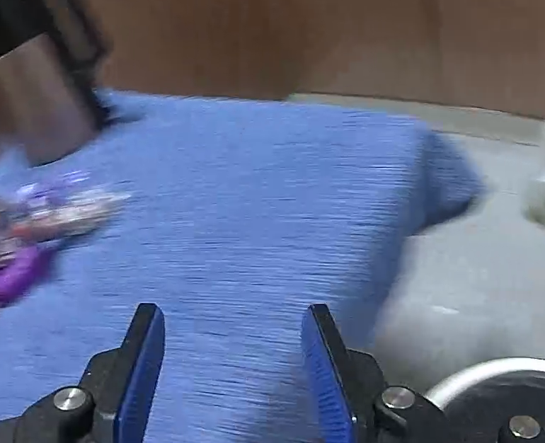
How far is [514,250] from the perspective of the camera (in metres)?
0.774

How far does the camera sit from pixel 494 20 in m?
0.777

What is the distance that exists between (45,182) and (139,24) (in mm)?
448

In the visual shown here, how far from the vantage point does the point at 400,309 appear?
76.8 centimetres

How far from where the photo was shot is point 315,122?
1.366 ft

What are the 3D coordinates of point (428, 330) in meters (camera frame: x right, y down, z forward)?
(0.278, 0.192, 0.721)

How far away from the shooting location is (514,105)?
2.928 feet

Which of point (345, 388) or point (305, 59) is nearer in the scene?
point (345, 388)

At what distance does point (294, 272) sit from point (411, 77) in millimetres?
885

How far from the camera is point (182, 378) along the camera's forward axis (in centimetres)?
24.8

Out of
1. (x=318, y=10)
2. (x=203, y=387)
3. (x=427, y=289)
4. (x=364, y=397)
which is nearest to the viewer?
(x=364, y=397)

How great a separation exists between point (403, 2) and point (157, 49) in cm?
56.0

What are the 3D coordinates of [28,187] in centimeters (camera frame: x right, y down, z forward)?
(-31.8, -4.3, 50.6)

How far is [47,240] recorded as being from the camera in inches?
14.98

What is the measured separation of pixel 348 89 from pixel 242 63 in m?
0.301

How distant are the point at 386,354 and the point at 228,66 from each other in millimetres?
742

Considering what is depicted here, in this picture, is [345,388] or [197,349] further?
[197,349]

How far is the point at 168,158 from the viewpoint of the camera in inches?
17.63

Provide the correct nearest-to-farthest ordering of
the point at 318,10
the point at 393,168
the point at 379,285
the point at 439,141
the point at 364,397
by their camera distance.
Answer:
the point at 364,397
the point at 379,285
the point at 393,168
the point at 439,141
the point at 318,10

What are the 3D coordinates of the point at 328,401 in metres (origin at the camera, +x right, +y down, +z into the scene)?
(0.013, 0.041, 0.092)

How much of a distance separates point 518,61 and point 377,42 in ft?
1.149

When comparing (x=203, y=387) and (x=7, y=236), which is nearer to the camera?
(x=203, y=387)

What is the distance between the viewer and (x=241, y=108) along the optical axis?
1.580 feet
